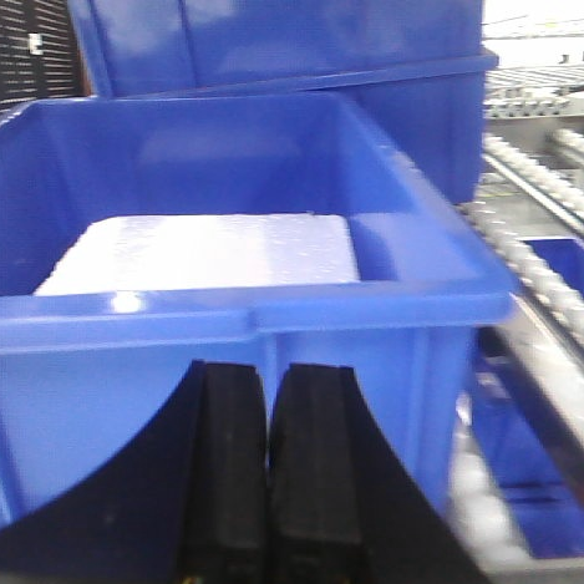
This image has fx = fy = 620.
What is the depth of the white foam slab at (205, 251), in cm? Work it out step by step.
Physical span ≈ 24.7 cm
Edge pixels: (58, 262), (351, 241)
Apparent span = √((351 - 58)² + (262 - 241)²) = 294 px
Depth = focal length × physical span / apparent span = 620 × 24.7 / 294 = 52.1 cm
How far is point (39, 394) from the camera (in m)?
0.28
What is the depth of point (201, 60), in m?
0.67
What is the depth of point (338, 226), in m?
0.55
